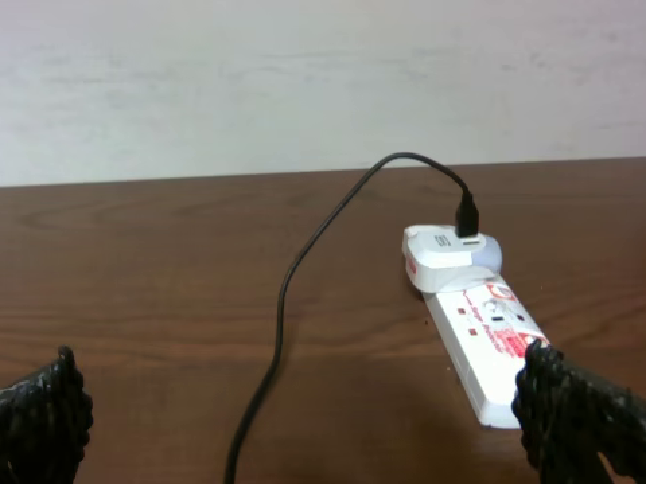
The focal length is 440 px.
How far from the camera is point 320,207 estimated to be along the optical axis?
52.1cm

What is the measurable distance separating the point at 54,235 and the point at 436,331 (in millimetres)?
421

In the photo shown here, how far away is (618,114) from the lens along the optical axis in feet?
2.002

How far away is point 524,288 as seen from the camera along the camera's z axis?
1.266ft

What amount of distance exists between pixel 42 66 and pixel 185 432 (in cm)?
49.0

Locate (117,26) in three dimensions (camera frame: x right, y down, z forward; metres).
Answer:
(-0.244, -0.256, 0.498)

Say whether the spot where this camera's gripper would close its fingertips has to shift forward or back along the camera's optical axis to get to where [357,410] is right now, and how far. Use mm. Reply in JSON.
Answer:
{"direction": "forward", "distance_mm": 186}

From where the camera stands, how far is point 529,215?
0.497 m

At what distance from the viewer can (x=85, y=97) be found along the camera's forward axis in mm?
534

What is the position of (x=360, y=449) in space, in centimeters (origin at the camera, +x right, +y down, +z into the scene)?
(2.1, 12.2, 25.7)

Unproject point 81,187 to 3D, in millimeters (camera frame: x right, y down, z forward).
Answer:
(-337, -76, 586)

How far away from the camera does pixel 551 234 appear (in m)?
0.463

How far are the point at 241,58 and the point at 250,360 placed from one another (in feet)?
1.254

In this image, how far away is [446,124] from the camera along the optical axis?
596 mm

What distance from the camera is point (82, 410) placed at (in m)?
0.092

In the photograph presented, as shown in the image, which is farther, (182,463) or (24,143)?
(24,143)

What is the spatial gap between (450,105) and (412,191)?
13.3 centimetres

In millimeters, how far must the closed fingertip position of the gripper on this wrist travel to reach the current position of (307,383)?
214

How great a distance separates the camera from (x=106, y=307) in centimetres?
36.8

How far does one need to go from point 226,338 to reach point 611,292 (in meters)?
0.323

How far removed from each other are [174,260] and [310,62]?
297 millimetres

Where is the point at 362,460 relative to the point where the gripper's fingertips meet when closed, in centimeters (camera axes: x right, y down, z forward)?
(2.9, 9.1, 15.7)

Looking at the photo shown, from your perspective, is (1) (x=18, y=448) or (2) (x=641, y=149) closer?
(1) (x=18, y=448)

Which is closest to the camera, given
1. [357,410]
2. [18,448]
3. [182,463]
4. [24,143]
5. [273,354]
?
[18,448]

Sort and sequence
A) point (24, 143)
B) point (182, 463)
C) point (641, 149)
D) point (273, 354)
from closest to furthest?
point (182, 463)
point (273, 354)
point (24, 143)
point (641, 149)

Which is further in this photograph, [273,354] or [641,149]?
[641,149]

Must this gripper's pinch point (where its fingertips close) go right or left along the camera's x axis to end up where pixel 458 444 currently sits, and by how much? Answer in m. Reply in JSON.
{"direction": "right", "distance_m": 0.085}
